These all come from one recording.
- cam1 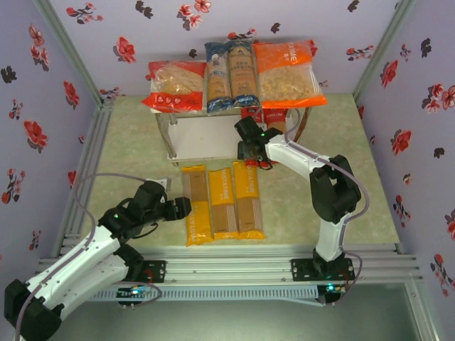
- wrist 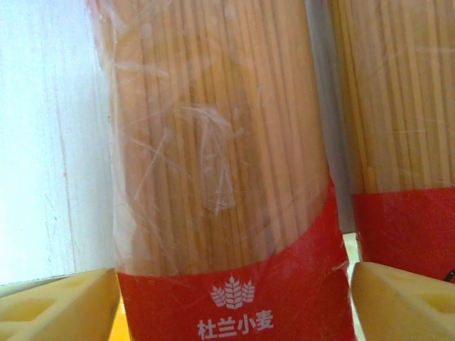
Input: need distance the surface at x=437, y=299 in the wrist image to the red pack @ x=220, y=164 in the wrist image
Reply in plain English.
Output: It comes to 7cm.
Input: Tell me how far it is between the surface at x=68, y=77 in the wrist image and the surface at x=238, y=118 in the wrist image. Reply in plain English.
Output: Best guess: 8cm.
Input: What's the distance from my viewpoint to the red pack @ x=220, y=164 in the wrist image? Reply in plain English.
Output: Close to 8cm.
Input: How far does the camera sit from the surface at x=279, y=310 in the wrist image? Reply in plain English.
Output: Close to 7cm.
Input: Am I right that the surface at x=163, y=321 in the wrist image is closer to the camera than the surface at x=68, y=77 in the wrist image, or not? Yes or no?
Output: Yes
